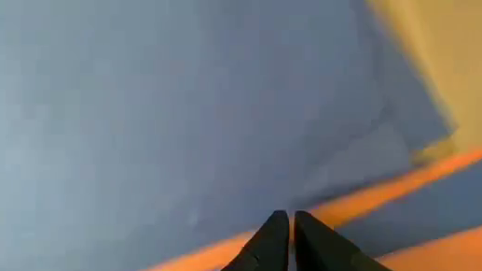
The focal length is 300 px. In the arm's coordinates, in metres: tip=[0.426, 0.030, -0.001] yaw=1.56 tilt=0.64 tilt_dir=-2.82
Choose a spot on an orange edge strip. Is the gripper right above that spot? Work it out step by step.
Orange edge strip: at (222, 254)
Where the gripper would land: (290, 224)
Offset right in the picture ≈ -0.026 m
Offset up in the picture ≈ -0.011 m
Picture right, in the arm's axes = (cos(yaw), sin(yaw)) = (cos(1.56), sin(1.56)) = (0.011, 1.000)
Picture up, in the arm's axes = (-sin(yaw), cos(yaw)) = (-1.000, 0.011)
Move = offset right × picture right + offset up × picture up = -0.026 × (0.011, 1.000) + (-0.011) × (-1.000, 0.011) = (0.011, -0.026) m
New position = tip + move = (0.426, 0.030) + (0.011, -0.026) = (0.437, 0.004) m
Length of the move = √(0.011² + (-0.026)²) = 0.028 m
Lined up (within 0.02 m)? 0.028 ≥ 0.02, so no
